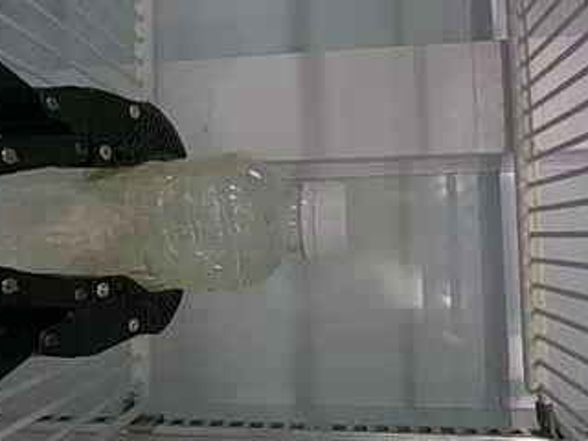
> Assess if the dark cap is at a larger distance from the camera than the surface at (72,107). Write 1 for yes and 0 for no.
I don't see the dark cap anywhere in the frame.
